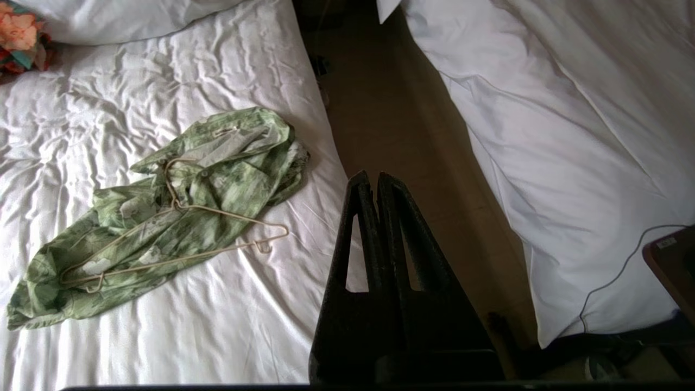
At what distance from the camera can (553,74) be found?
95.6 centimetres

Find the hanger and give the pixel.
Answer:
(177, 206)

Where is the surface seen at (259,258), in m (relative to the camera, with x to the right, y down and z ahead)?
(-0.177, 0.122, 0.691)

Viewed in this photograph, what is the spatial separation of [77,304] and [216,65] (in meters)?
0.64

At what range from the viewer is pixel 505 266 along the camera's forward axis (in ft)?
4.54

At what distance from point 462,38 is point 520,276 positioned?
2.996ft

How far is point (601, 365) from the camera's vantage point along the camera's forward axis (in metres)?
1.19

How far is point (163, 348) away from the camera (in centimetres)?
60.7

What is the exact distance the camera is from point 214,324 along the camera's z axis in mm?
632

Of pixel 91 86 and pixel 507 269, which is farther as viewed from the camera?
pixel 507 269

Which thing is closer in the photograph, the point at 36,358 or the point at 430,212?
the point at 36,358

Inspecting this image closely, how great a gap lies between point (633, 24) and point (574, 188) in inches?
26.21

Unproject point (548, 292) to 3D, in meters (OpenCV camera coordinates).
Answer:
(0.555, 0.269, 0.970)

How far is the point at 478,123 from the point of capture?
110.4 cm

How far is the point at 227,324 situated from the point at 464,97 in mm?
971

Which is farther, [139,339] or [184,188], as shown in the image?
[184,188]

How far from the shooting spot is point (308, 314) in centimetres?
64.3

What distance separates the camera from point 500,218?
1.46 meters
